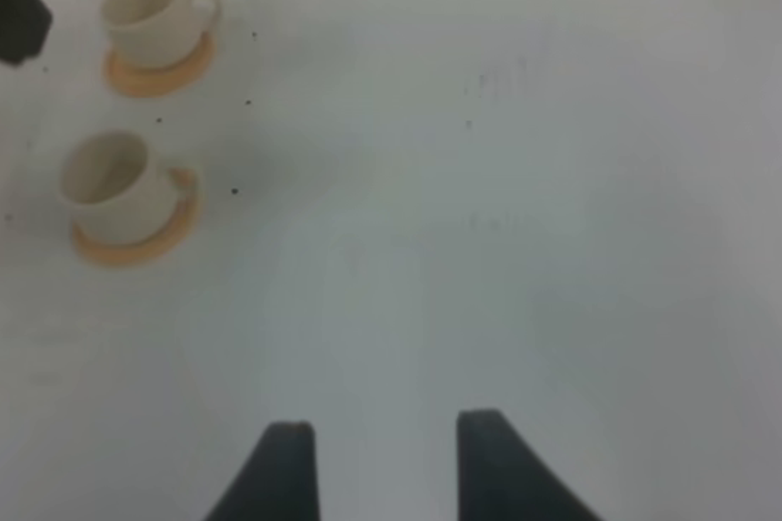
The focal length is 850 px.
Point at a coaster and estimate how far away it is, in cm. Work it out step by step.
Position in the image: (132, 81)
Edge pixels: (105, 78), (212, 59)
Size in the image = √((212 - 105)² + (78 - 59)²) = 109 px
Physical size ≈ 6.8 cm
Distance = focal length × physical size / size in the image = 850 × 6.8 / 109 = 53.0 cm
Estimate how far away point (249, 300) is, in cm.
39.2
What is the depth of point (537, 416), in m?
0.325
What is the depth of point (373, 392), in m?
0.347
